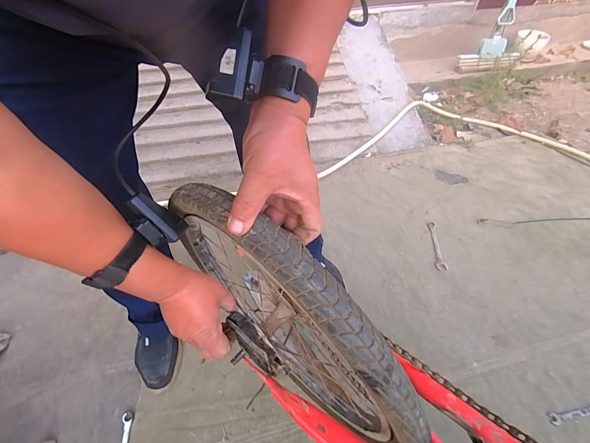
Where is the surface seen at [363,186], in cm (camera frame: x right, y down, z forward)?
(27.8, -14.1, 116.1)

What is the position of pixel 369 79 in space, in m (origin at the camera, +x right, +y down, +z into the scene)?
(0.369, -0.706, 1.426)

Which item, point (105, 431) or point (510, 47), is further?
point (510, 47)

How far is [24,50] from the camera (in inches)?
12.75

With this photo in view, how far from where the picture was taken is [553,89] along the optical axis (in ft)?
5.437

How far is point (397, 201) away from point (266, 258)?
93.7 cm

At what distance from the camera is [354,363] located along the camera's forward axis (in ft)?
0.777

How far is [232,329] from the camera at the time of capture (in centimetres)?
42.5

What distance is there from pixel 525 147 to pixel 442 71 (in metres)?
0.771

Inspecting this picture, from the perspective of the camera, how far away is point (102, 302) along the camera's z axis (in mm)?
825

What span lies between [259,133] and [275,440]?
659 mm

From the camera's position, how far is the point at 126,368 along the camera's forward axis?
0.713 metres

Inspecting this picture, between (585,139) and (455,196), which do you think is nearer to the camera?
(455,196)

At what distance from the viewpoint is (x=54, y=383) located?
697mm

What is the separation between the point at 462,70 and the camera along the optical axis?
1.703 m

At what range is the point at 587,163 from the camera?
3.830 ft

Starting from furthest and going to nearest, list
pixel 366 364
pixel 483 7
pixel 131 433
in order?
pixel 483 7, pixel 131 433, pixel 366 364

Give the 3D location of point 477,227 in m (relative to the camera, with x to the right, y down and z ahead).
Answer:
(0.622, 0.022, 0.977)

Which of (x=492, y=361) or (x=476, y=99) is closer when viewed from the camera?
(x=492, y=361)

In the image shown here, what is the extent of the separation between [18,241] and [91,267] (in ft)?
0.214

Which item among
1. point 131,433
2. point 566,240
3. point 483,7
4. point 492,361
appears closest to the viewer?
point 131,433

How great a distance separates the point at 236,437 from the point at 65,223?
60.7cm

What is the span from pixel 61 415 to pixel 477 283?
43.49 inches
